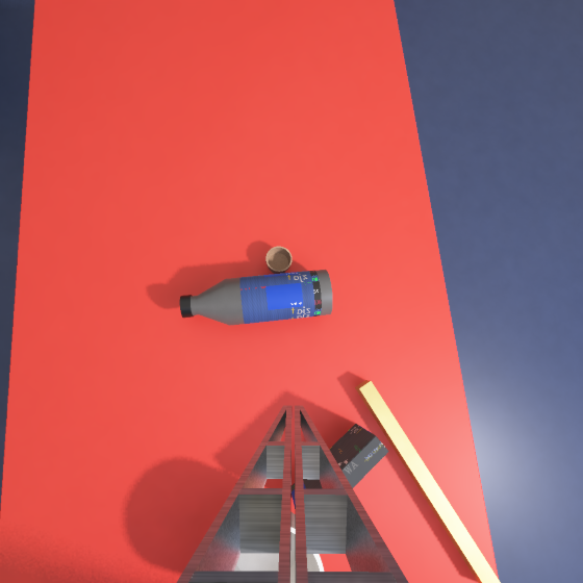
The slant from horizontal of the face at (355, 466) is 1 degree.
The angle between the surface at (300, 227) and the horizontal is 0 degrees.
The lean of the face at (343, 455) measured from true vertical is 0 degrees.
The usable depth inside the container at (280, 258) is 2 cm.
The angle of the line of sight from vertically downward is 13 degrees.
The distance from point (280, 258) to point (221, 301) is 12 cm.
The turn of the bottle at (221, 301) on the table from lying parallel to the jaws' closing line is 7 degrees.
